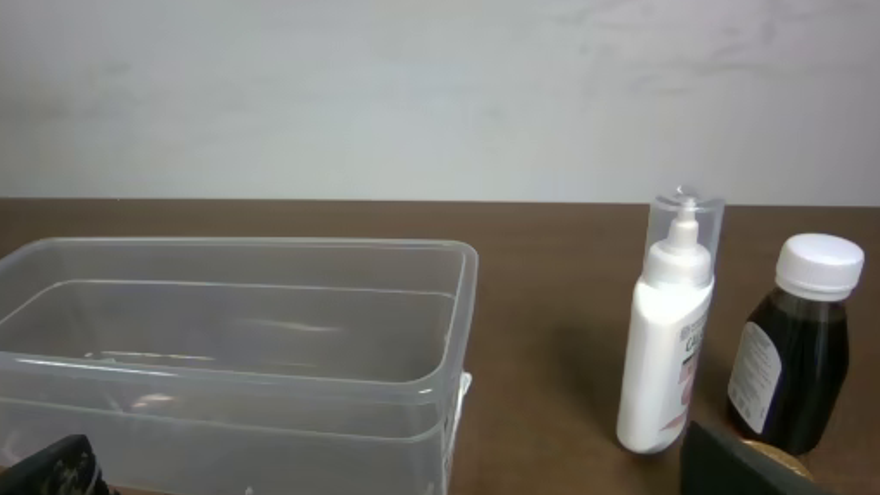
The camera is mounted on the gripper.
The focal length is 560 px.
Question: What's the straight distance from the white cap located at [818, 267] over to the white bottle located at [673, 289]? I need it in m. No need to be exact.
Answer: The white bottle located at [673, 289] lies at a distance from the white cap located at [818, 267] of about 0.06 m.

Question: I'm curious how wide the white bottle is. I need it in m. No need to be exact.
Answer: To grasp the white bottle, the gripper must open about 0.03 m.

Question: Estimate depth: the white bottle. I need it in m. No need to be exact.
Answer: The photo places the white bottle at a depth of 0.25 m.

